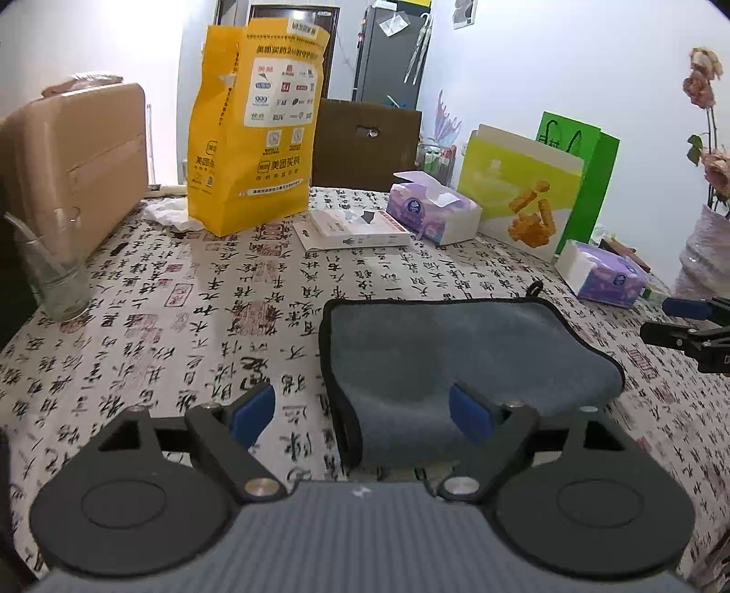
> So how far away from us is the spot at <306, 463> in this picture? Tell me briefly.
Along the camera's viewing axis, the spot at <306, 463> is 21.1 centimetres out.
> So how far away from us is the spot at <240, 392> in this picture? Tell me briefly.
Along the camera's viewing axis, the spot at <240, 392> is 24.9 centimetres out.
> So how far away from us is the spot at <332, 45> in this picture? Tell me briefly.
Along the camera's viewing axis, the spot at <332, 45> is 354.4 centimetres out.
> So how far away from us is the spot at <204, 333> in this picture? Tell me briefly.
Along the camera's viewing axis, the spot at <204, 333> is 29.4 centimetres out.
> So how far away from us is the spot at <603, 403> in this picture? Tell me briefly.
Along the camera's viewing axis, the spot at <603, 403> is 26.4 centimetres out.
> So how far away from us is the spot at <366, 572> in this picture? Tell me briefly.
Along the camera's viewing axis, the spot at <366, 572> is 3.8 centimetres out.
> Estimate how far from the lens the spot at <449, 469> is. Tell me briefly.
The depth of the spot at <449, 469> is 21.9 centimetres.
